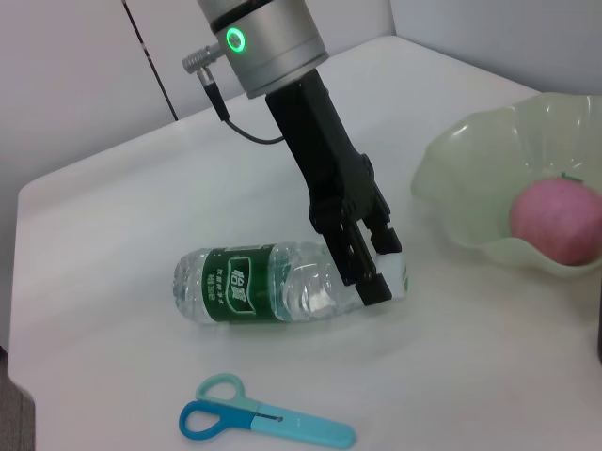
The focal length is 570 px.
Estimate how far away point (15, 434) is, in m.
1.45
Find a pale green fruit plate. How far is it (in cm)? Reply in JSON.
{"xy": [473, 171], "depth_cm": 50.0}
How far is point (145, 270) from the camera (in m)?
0.55
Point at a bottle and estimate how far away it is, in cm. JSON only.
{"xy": [285, 282], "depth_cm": 41.5}
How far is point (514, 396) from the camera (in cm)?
34.7
